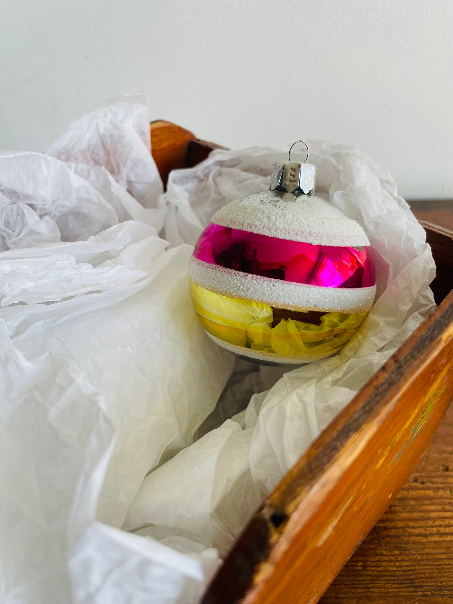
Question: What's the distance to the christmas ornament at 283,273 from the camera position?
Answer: Approximately 0.188 m.

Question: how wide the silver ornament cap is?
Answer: Approximately 0.015 m.

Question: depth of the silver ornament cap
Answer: Approximately 0.203 m.

